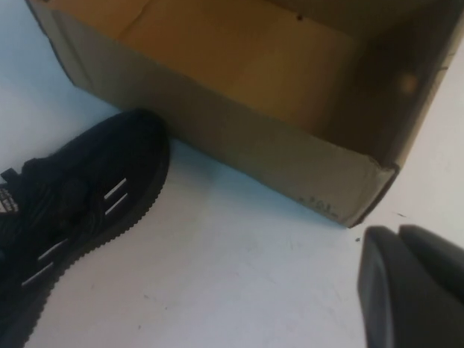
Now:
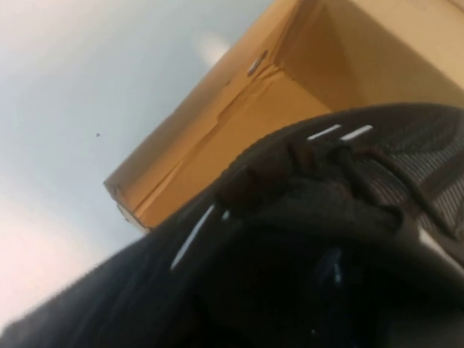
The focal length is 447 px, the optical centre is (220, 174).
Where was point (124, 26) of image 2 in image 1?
out of view
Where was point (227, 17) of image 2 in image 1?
out of view
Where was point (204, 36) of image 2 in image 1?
out of view
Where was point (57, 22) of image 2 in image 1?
out of view
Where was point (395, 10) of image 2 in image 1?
out of view
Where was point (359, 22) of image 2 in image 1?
out of view
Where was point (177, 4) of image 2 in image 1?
out of view
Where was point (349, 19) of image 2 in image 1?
out of view
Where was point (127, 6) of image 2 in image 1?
out of view
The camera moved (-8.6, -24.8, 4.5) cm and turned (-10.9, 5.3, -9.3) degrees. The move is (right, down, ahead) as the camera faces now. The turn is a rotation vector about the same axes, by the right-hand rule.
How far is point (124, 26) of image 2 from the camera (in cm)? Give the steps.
Same point in image 1: out of view, so can't triangulate
Estimated depth ~ 43.2 cm
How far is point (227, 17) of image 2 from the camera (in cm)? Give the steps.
Same point in image 1: out of view, so can't triangulate
Estimated depth ~ 44.7 cm
